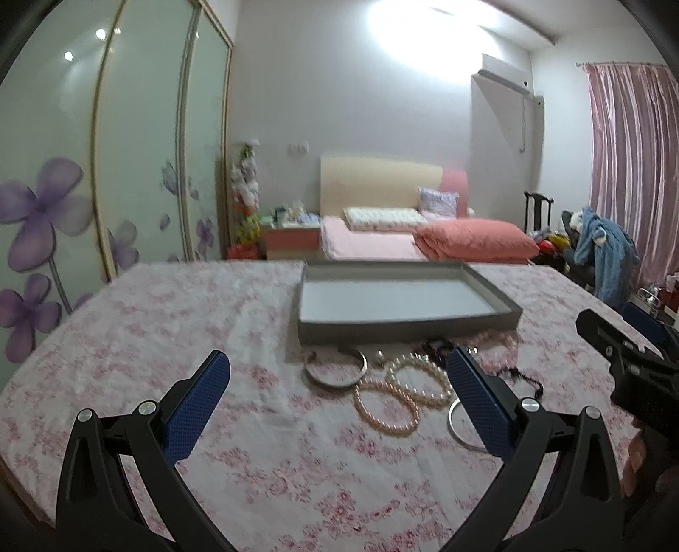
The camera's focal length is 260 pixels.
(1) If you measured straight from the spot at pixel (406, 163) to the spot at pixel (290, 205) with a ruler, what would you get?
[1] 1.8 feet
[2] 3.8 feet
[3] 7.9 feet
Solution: 2
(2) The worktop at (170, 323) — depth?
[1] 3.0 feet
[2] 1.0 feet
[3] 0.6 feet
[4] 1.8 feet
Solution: 2
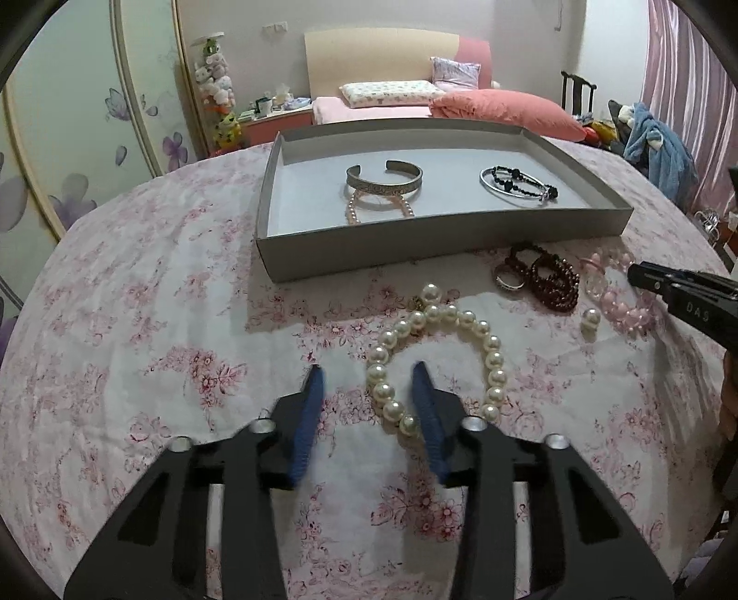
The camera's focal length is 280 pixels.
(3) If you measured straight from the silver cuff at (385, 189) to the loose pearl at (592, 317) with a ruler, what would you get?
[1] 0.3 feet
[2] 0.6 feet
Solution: 2
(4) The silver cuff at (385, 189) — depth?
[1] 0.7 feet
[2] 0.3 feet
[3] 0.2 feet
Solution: 1
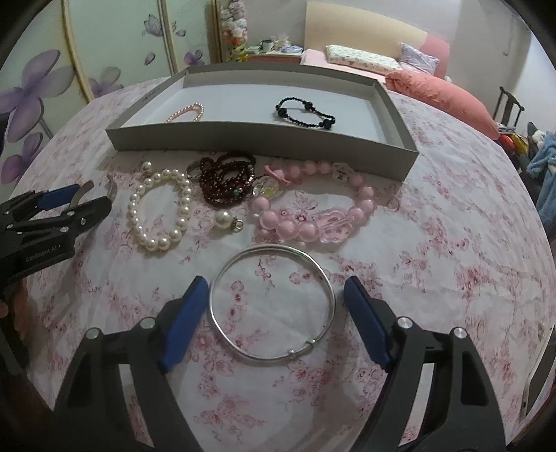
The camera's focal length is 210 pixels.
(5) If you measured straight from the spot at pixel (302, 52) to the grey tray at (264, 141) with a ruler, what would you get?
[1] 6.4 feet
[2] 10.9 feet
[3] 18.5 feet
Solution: 1
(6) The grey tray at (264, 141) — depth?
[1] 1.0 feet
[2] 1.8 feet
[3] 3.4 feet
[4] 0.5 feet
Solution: 4
